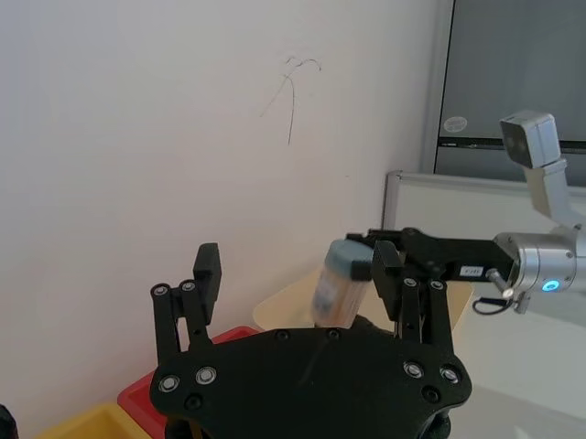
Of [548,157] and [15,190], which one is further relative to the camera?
[15,190]

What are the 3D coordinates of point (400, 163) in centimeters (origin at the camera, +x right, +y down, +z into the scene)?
(28.5, -13.6, 96.9)

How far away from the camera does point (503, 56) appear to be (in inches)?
36.06

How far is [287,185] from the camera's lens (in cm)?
60.9

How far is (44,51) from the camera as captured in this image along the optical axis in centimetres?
30.6

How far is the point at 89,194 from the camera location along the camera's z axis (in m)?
0.361

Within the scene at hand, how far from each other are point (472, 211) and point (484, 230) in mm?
49

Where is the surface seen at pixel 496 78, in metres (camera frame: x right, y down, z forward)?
(0.527, -0.355, 0.933)

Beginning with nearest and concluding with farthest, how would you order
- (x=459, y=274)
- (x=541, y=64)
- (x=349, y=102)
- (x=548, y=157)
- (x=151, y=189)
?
(x=548, y=157), (x=459, y=274), (x=151, y=189), (x=349, y=102), (x=541, y=64)

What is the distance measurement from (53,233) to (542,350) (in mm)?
734

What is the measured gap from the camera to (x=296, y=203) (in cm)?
64.1

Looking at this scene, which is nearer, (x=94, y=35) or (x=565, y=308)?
(x=94, y=35)

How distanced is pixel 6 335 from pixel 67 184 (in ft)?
0.479

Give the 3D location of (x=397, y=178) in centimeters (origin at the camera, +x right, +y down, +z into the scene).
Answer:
(25.7, -8.8, 89.8)

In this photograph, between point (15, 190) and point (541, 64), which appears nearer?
point (15, 190)

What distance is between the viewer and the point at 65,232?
350 millimetres

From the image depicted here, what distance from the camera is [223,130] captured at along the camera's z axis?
480 mm

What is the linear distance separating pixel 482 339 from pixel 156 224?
58.5 cm

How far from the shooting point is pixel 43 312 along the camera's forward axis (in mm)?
345

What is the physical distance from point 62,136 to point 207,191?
183 millimetres

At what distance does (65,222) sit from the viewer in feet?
1.142

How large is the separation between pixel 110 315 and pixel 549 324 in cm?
73.6

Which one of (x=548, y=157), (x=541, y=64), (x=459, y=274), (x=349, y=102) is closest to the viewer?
(x=548, y=157)
